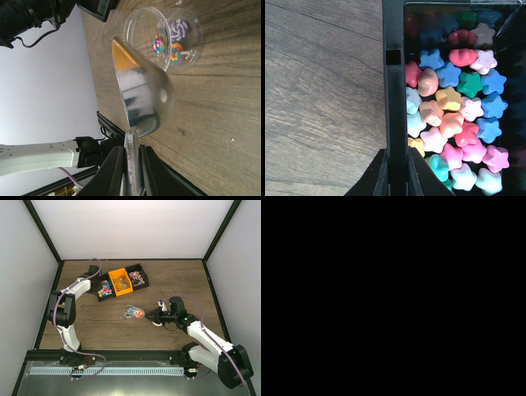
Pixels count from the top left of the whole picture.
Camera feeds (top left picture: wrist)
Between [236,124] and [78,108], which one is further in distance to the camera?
[78,108]

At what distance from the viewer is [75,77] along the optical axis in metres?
0.721

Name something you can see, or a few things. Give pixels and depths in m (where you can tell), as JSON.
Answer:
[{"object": "clear jar", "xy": [136, 18]}, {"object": "scoop", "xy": [142, 98], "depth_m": 0.101}]

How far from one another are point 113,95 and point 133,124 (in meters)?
0.410

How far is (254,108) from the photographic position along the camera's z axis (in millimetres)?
151

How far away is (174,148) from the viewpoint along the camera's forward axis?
28.0 centimetres

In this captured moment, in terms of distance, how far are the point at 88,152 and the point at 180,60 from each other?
0.354 metres

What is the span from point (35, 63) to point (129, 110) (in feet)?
2.231

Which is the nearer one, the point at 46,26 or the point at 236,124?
the point at 236,124

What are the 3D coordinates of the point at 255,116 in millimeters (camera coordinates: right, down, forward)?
(121, 17, 151)

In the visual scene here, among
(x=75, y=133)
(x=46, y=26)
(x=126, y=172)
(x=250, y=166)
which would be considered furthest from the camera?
(x=75, y=133)

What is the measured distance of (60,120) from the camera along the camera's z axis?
2.360 ft

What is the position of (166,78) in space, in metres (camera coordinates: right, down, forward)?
(0.026, -0.014, 0.111)

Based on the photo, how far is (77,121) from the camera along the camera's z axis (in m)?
0.756

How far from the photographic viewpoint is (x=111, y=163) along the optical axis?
6.8 cm

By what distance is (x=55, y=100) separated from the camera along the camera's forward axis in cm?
69.8

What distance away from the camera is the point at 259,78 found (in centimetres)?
14.1

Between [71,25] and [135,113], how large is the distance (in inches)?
28.03
